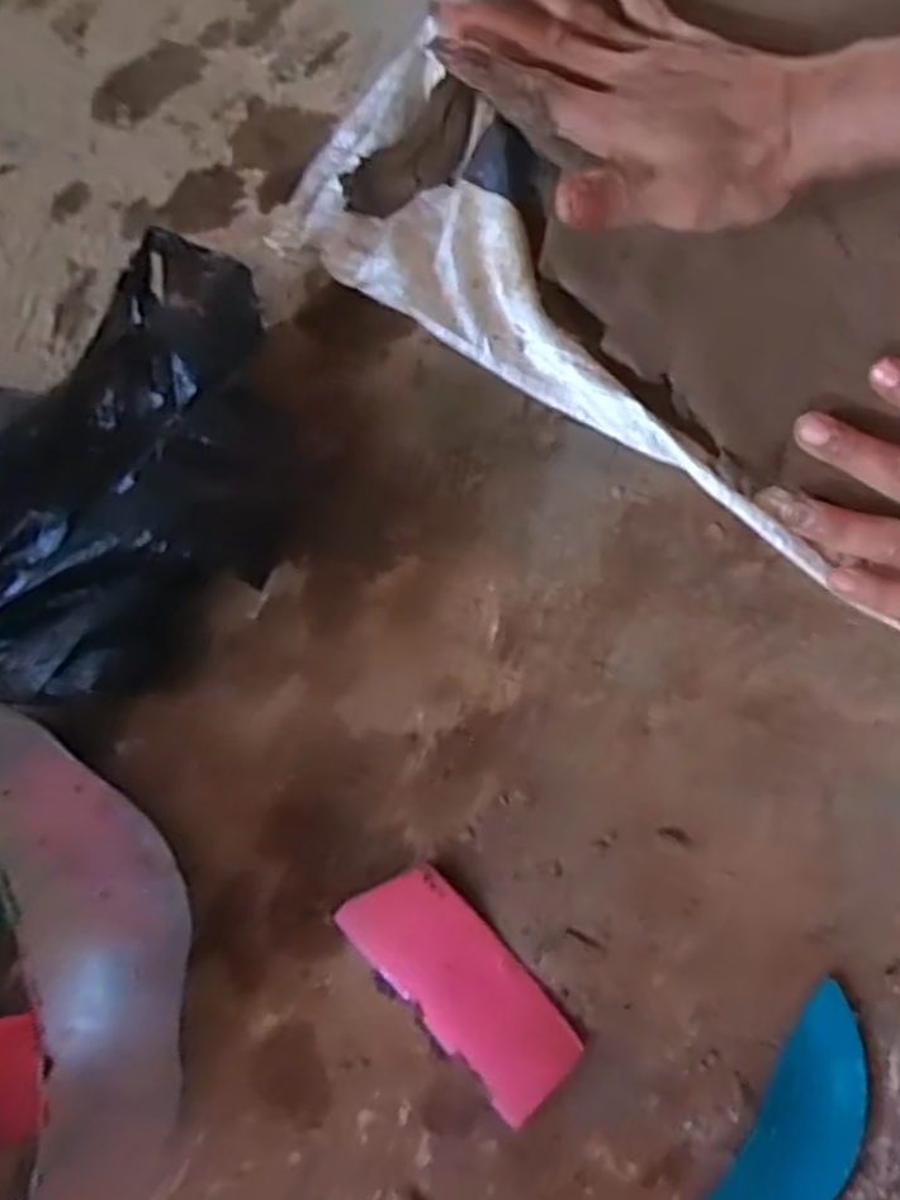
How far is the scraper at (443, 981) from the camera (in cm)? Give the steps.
Opposite edges: (375, 886), (554, 1092)
Physical size ≈ 11.3 cm
Size in the image = √((554 - 375)² + (1092 - 886)²) = 273 px
Focal length ≈ 860 px
Distance from the camera = focal length × physical size / size in the image = 860 × 11.3 / 273 = 35.6 cm
